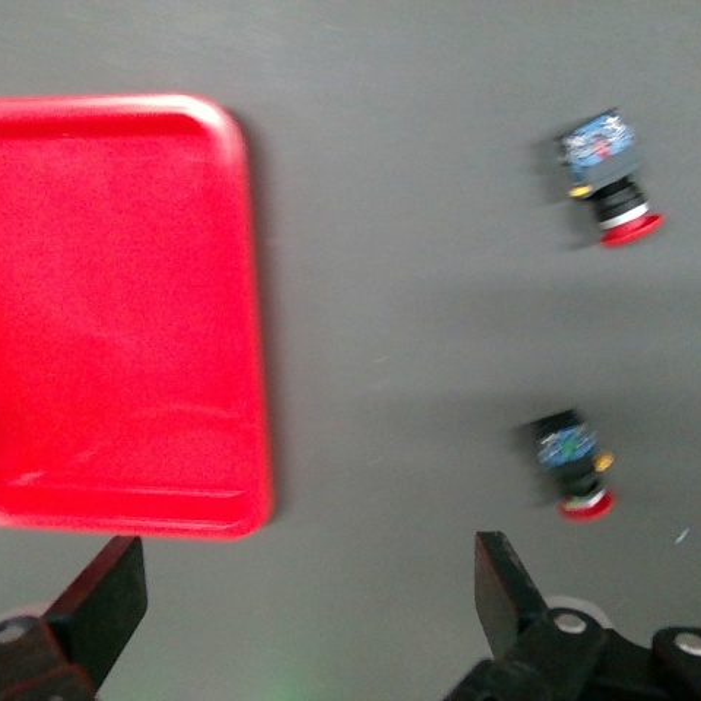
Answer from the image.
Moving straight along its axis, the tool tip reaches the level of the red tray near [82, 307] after 10.8 inches.
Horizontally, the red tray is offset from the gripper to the left.
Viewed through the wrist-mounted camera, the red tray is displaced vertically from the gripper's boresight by 3.0 inches up.
